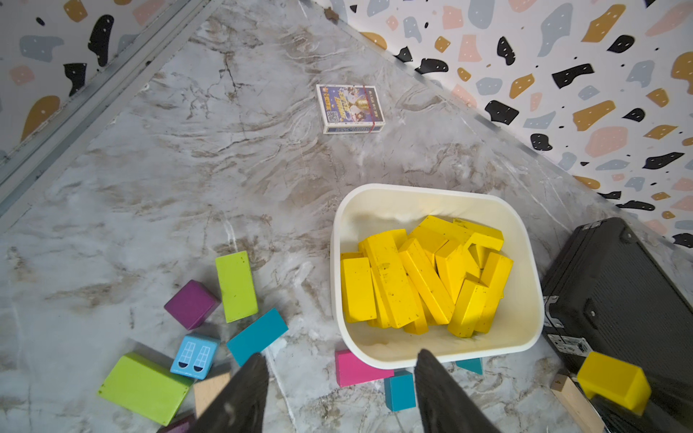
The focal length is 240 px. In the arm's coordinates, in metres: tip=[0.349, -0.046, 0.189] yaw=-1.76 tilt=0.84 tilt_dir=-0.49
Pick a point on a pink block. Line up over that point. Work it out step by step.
Pink block: at (356, 369)
Where the gripper would land: (291, 331)
Error right in the image ≈ 0.065 m
Error up in the image ≈ -0.034 m
Image right, in the arm's axes = (cos(yaw), sin(yaw)) = (cos(-1.76), sin(-1.76)) = (-0.188, -0.982)
Image up, in the arm's axes = (-sin(yaw), cos(yaw)) = (0.982, -0.188)
Move = error right × image right + error up × image up = 0.065 × (-0.188, -0.982) + (-0.034) × (0.982, -0.188) = (-0.046, -0.057) m
Target = tip + move = (0.349, -0.046) + (-0.046, -0.057) = (0.303, -0.103) m
Distance to move = √((-0.046)² + (-0.057)²) = 0.073 m
Lined up before moving (within 0.02 m)? 0.073 ≥ 0.02, so no
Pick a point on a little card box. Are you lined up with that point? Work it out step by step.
Little card box: at (350, 109)
Where the gripper would land: (291, 331)
Error right in the image ≈ 0.057 m
Error up in the image ≈ 0.251 m
Image right, in the arm's axes = (cos(yaw), sin(yaw)) = (cos(-1.76), sin(-1.76)) = (-0.188, -0.982)
Image up, in the arm's axes = (-sin(yaw), cos(yaw)) = (0.982, -0.188)
Move = error right × image right + error up × image up = 0.057 × (-0.188, -0.982) + 0.251 × (0.982, -0.188) = (0.236, -0.103) m
Target = tip + move = (0.349, -0.046) + (0.236, -0.103) = (0.585, -0.149) m
Distance to move = √(0.236² + (-0.103)²) = 0.257 m
Lined up (within 0.02 m)? 0.257 ≥ 0.02, so no
